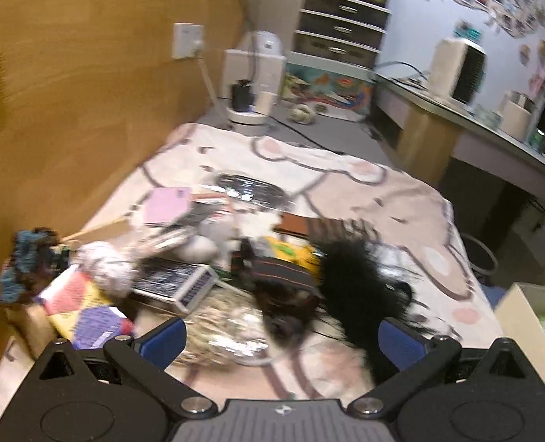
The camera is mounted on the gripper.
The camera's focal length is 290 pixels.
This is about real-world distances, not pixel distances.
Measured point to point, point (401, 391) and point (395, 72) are 114.9 centimetres apart.
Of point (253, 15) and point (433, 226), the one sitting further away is point (253, 15).
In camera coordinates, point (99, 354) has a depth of 8.2 centimetres.
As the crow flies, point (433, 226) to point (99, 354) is 57.1 centimetres.
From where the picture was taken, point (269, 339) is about 27.3 centimetres away.
